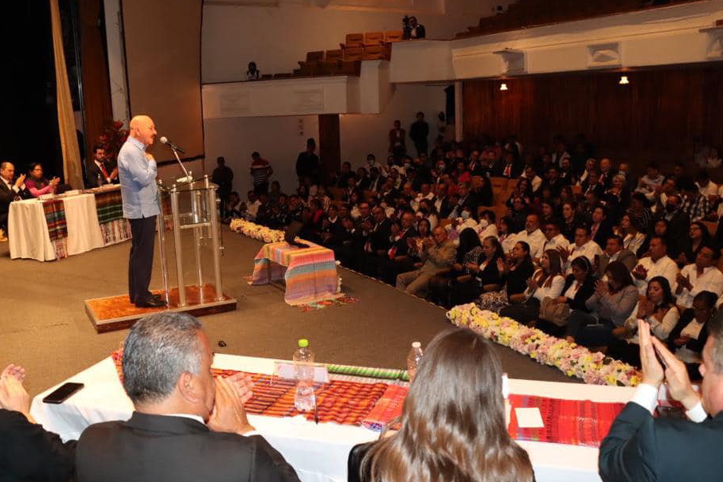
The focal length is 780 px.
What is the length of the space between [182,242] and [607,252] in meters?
5.10

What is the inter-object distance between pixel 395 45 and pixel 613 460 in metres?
10.7

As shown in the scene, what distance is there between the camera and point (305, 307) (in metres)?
6.70

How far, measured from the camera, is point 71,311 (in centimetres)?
670

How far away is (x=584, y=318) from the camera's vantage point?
587cm

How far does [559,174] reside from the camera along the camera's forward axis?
10.4 metres

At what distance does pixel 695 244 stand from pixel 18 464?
6016 mm

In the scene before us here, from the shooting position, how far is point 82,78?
11523 mm

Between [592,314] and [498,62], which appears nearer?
[592,314]

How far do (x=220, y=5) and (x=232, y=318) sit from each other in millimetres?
9791

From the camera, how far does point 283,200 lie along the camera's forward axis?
11355 mm

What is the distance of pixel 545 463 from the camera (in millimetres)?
2688

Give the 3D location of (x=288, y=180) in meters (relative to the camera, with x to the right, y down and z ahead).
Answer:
(-1.49, -1.23, 15.90)

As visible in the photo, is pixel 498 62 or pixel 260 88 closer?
pixel 498 62

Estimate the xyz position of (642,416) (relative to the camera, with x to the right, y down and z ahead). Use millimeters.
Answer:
(715, 446, 2005)

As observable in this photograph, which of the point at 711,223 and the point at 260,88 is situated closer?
the point at 711,223

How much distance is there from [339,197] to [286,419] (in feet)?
31.3

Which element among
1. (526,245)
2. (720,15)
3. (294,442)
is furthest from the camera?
(720,15)

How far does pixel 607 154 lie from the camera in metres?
12.2

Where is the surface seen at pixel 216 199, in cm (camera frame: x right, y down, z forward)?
(-114, -33, 613)

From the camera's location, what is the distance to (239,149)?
15282 mm

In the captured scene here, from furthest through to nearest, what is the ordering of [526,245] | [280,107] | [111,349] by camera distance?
[280,107]
[526,245]
[111,349]

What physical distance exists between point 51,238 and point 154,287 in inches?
83.0
